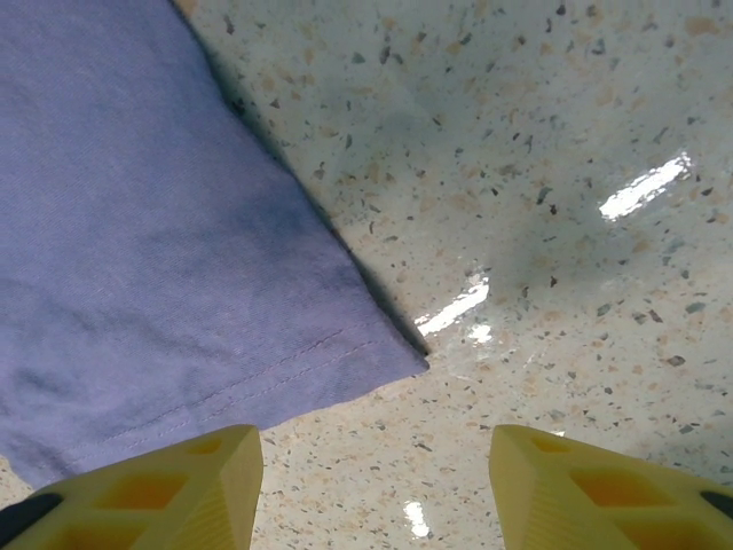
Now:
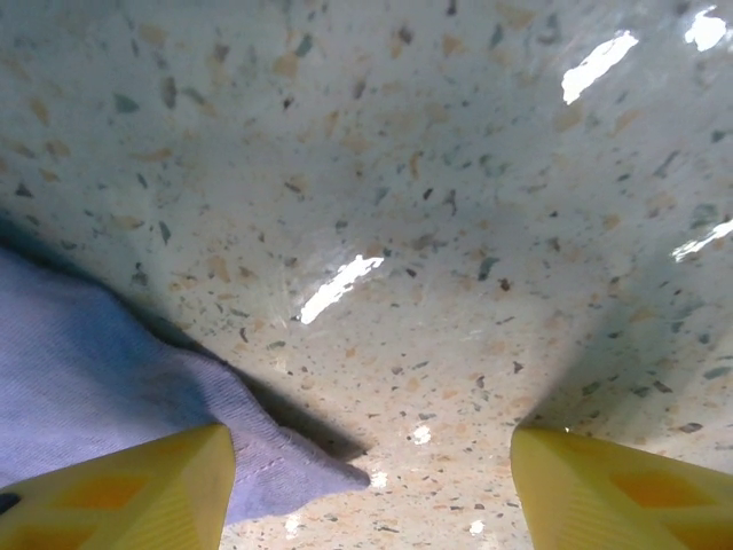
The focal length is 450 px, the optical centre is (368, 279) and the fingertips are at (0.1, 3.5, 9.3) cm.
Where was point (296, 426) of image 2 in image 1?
[387, 313]
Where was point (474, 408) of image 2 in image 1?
[517, 317]
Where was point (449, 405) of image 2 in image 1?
[499, 311]
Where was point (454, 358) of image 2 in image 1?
[510, 267]
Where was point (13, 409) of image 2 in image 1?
[189, 268]
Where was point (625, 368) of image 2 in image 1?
[629, 294]
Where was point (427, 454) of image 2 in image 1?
[473, 361]
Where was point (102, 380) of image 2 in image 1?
[265, 249]
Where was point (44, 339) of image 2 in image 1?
[238, 211]
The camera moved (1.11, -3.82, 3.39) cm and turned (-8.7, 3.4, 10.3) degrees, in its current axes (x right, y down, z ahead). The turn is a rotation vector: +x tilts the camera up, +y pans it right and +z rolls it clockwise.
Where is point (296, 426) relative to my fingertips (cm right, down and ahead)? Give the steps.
In image 1: (387, 313)
Lens distortion: small
With the camera's turn undone = (387, 313) rotated by (8.7, -3.4, -10.3) degrees = (360, 243)
Shift in y = 243 − 426 = -183 px
Pixels from centre = 243 − 279 = -36 px
Depth = (focal length × move down − pixels from centre × move ahead) ÷ shift = (450 × (-3.82) − (-36) × 3.39) ÷ (-183) = (-1719 − (-122.04)) ÷ (-183) = -1596.96 ÷ (-183) = 8.7 cm
Right of the camera = (x − centre x) × depth ÷ focal length = (296 − 368) × 8.7 ÷ 450 = -1.4 cm
Down from the camera = (y − centre y) × depth ÷ focal length = (426 − 279) × 8.7 ÷ 450 = 2.8 cm
Offset = (right, down, depth) − fingertips = (-1.4, 2.8, 8.7) − (0.1, 3.5, 9.3) = (-1.5, -0.7, -0.6) cm
Between the fingers? yes
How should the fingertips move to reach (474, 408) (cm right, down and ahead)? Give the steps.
In image 1: (517, 317)
Lens distortion: small
With the camera's turn undone = (517, 317) rotated by (8.7, -3.4, -10.3) degrees = (487, 224)
Shift in y = 224 − 408 = -184 px
Pixels from centre = 224 − 279 = -55 px
Depth = (focal length × move down − pixels from centre × move ahead) ÷ shift = (450 × (-3.82) − (-55) × 3.39) ÷ (-184) = (-1719 − (-186.45)) ÷ (-184) = -1532.55 ÷ (-184) = 8.3 cm
Right of the camera = (x − centre x) × depth ÷ focal length = (474 − 368) × 8.3 ÷ 450 = 2.0 cm
Down from the camera = (y − centre y) × depth ÷ focal length = (408 − 279) × 8.3 ÷ 450 = 2.4 cm
Offset = (right, down, depth) − fingertips = (2.0, 2.4, 8.3) − (0.1, 3.5, 9.3) = (1.9, -1.1, -1.0) cm
Between the fingers? maybe
